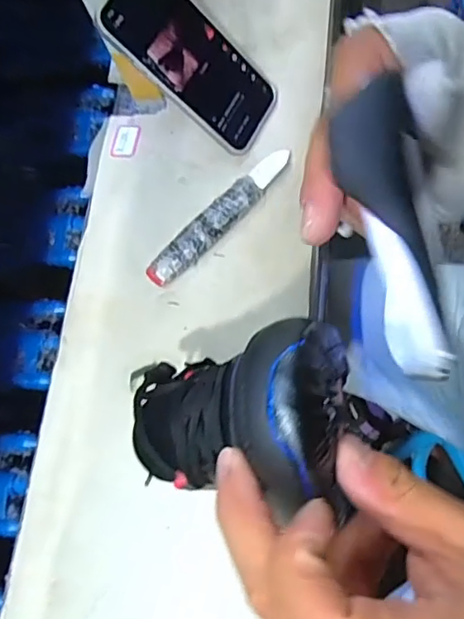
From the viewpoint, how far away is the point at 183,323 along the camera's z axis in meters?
0.484

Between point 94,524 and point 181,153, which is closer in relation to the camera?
point 94,524

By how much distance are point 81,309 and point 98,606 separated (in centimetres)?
24.3

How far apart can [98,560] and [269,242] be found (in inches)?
11.73

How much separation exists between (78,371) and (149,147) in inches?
9.02

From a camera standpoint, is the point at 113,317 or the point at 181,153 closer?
the point at 113,317

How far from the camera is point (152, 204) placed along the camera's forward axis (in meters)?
0.536

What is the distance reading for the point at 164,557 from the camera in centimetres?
41.9

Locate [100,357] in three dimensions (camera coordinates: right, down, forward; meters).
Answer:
(-0.111, 0.043, 0.487)

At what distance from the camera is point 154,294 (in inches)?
19.68

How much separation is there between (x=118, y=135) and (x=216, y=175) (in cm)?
12.0

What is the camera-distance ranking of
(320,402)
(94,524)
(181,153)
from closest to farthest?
(320,402) → (94,524) → (181,153)

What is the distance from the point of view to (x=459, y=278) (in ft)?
1.850

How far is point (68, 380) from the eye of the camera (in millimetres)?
486

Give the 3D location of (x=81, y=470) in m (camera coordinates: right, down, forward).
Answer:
(-0.118, 0.130, 0.447)

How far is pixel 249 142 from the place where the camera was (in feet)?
1.730

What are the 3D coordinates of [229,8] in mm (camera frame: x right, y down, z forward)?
(0, -314, 608)

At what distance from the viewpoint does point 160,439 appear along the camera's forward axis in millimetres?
307

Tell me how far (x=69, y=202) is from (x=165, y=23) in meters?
0.237

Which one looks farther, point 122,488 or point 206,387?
point 122,488

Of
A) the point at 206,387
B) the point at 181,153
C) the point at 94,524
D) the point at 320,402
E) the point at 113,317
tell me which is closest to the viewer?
the point at 320,402

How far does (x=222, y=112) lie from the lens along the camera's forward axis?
0.513 meters

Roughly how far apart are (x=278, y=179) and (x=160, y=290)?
14.6cm
